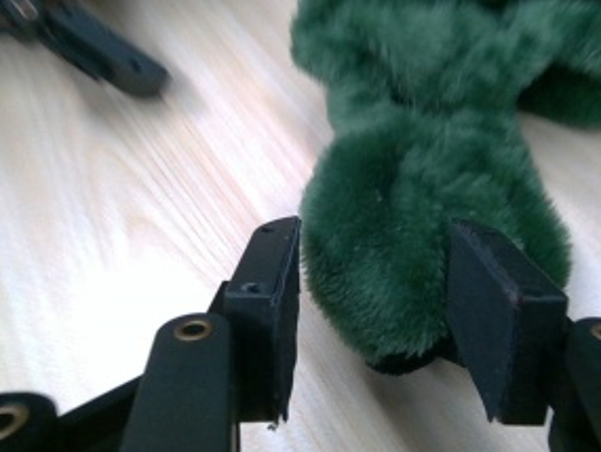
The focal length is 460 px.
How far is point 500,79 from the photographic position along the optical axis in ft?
0.407

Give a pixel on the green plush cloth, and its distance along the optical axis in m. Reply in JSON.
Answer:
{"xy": [410, 252], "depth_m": 0.089}

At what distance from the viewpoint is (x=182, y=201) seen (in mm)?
163

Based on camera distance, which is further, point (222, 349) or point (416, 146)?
point (416, 146)

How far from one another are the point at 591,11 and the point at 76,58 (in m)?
0.171

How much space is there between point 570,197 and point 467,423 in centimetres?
7.3

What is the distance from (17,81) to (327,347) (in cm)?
18.6

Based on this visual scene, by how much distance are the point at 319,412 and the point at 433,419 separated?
3.0 centimetres

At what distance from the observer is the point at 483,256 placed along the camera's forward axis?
0.256ft

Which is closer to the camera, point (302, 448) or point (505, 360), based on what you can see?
point (505, 360)

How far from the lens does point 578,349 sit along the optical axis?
6.1 cm

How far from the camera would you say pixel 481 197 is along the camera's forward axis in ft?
0.306

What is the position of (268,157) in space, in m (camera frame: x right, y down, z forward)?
(-0.011, -0.024, 0.163)

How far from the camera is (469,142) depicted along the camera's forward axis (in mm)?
105

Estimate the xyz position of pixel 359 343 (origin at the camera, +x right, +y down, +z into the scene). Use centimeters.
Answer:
(1.2, 2.3, 9.1)

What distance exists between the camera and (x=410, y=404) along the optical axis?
0.120m

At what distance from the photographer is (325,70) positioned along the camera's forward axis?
13.6 cm

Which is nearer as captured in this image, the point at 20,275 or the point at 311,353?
the point at 311,353
